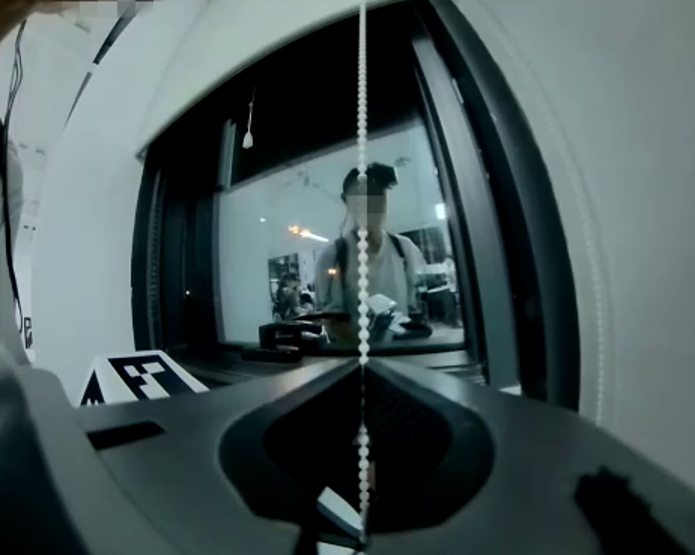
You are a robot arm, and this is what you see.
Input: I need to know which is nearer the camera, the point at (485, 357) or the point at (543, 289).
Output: The point at (543, 289) is closer.
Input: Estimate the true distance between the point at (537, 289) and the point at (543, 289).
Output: The distance is about 0.6 centimetres.
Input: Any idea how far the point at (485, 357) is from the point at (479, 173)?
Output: Close to 20.3 centimetres.
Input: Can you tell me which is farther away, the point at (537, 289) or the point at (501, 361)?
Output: The point at (501, 361), it's more distant.
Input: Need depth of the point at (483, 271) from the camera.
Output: I'd estimate 21.3 centimetres.
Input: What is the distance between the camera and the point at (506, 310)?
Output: Somewhere near 20.4 centimetres.
